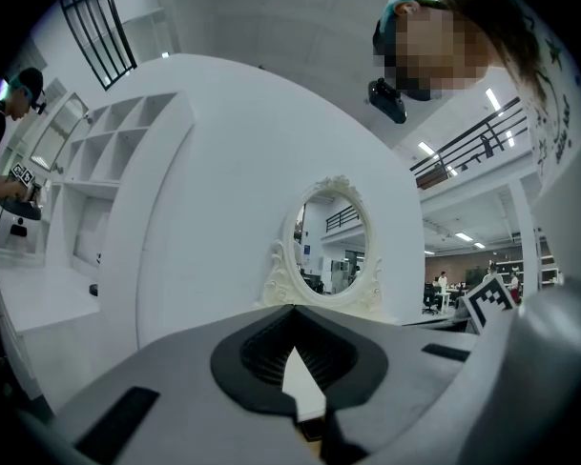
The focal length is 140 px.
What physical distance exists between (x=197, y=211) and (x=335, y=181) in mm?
744

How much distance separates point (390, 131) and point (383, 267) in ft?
17.128

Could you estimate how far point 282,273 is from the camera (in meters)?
0.629

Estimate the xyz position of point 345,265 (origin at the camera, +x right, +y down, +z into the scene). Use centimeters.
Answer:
(30.3, 18.1, 74.8)

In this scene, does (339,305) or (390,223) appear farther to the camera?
(390,223)

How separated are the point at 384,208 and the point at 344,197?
0.342 m

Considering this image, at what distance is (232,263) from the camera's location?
0.639 meters

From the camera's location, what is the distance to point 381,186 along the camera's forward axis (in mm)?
925

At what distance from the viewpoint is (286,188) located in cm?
76.2

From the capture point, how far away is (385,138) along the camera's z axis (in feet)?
12.384

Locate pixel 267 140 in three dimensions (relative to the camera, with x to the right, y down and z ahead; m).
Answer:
(-0.143, -0.570, 0.803)

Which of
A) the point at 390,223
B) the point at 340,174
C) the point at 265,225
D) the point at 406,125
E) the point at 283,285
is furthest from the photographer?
the point at 406,125

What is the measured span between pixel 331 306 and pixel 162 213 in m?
0.980

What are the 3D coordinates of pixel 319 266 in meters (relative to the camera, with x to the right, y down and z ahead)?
(0.144, 0.171, 0.706)

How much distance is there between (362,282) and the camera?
710 millimetres

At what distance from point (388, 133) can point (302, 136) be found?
492.6 centimetres

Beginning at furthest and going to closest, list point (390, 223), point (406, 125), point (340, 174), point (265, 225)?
point (406, 125) > point (390, 223) > point (340, 174) > point (265, 225)

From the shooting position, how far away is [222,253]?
2.097ft

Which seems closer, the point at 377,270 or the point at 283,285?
the point at 283,285

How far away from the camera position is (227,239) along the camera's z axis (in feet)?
2.150

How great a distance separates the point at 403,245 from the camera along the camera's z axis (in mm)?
868

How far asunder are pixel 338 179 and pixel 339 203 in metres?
0.139

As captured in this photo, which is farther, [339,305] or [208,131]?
[208,131]
